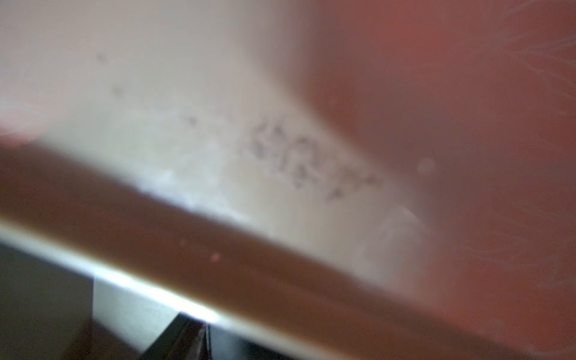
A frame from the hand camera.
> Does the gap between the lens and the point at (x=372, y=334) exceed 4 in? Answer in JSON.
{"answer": false}
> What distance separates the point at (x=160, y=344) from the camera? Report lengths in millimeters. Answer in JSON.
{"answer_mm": 61}
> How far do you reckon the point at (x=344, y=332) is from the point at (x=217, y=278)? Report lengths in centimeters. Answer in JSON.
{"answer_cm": 5.3}
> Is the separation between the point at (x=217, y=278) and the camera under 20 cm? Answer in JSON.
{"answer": true}
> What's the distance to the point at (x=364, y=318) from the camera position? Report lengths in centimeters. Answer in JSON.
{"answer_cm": 6.9}
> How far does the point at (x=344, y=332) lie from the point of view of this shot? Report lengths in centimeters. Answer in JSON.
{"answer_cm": 7.7}
